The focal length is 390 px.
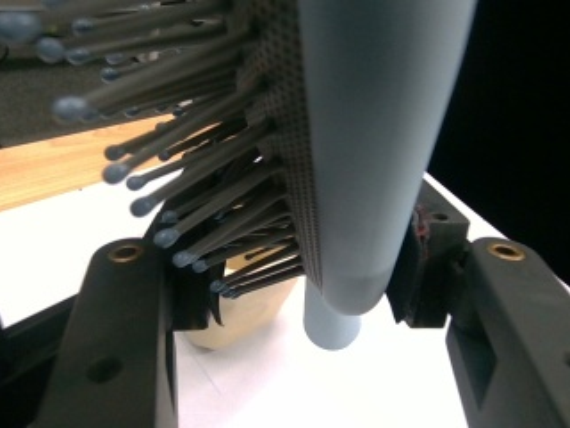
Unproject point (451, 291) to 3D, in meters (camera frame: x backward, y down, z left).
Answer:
(-0.087, 0.017, -0.037)

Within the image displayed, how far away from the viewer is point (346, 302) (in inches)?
3.61

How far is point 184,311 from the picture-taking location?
3.45 inches

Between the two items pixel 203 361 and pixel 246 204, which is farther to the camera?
pixel 203 361

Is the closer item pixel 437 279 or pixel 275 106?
pixel 275 106

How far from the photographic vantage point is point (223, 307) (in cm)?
23.1

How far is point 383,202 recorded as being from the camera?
6.5cm

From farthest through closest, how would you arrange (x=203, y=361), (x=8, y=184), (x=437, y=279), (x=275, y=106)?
(x=8, y=184) → (x=203, y=361) → (x=437, y=279) → (x=275, y=106)

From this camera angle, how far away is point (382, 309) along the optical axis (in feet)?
1.187

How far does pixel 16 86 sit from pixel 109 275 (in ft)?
5.604

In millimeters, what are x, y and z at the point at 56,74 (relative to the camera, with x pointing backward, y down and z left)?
(-1518, -560, 917)

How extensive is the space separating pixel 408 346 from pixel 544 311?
306mm

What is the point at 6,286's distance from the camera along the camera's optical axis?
0.908 feet

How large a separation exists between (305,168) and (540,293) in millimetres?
47

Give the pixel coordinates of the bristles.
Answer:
(193, 179)

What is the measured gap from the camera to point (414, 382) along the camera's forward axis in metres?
0.323

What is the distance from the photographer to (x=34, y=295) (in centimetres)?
27.9

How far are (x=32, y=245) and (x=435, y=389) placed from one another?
350mm
